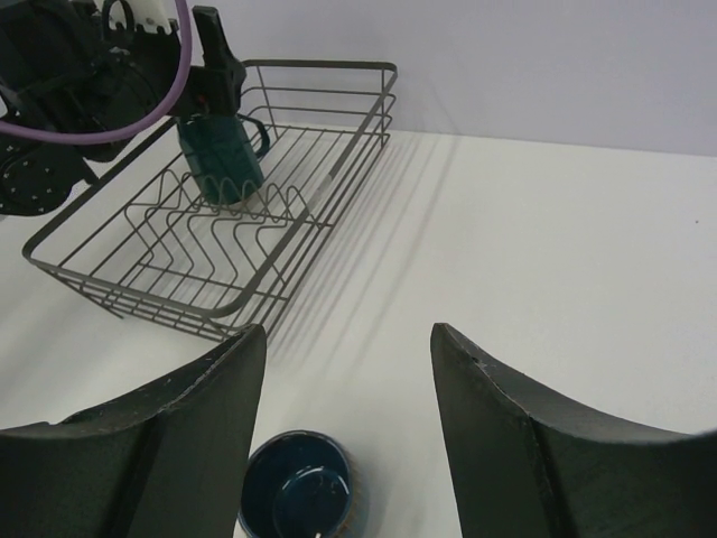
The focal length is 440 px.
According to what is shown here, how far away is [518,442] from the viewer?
0.072 metres

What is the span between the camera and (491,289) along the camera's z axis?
432mm

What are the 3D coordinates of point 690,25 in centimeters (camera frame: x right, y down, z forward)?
(33.2, -24.7, 43.4)

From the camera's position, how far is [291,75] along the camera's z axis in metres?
0.653

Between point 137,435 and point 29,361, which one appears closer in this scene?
point 137,435

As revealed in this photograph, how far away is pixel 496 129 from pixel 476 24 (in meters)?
0.137

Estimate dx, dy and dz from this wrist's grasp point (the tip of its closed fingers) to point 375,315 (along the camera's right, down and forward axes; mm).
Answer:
(21, 22, 285)

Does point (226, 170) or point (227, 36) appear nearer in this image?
point (226, 170)

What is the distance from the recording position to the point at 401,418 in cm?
36.0

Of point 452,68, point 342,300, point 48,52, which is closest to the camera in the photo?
point 48,52

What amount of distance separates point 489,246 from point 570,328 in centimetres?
12.3

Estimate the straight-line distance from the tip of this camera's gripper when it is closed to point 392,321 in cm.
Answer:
28.0

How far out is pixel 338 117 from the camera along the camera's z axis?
0.671 meters

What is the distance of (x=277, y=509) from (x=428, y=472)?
115mm

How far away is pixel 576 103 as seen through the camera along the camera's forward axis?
0.528 meters

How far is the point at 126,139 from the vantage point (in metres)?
0.364

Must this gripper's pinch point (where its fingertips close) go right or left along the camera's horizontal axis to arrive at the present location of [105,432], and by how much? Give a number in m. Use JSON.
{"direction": "left", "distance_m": 0.031}

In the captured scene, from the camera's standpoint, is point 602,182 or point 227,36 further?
point 227,36

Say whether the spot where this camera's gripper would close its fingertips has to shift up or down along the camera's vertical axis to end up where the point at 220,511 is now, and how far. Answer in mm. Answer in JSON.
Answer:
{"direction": "down", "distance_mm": 35}

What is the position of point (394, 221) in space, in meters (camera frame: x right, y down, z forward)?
(0.043, -0.060, 0.520)

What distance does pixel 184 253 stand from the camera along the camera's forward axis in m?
0.532

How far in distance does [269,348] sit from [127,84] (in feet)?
0.852

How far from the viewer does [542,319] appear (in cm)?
40.1

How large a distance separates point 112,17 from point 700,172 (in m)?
0.626

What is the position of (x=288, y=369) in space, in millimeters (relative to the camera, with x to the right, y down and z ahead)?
(-65, 90, 407)

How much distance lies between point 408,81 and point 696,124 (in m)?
0.344

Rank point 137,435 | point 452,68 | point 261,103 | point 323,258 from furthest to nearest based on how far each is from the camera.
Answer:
point 261,103
point 452,68
point 323,258
point 137,435
